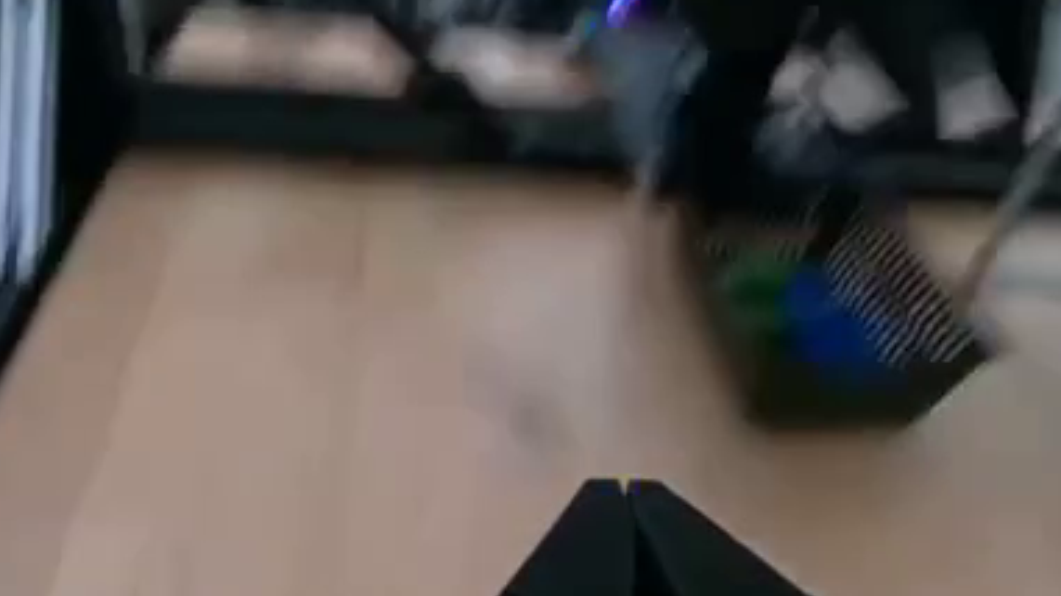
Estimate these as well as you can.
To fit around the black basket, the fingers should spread 110 mm.
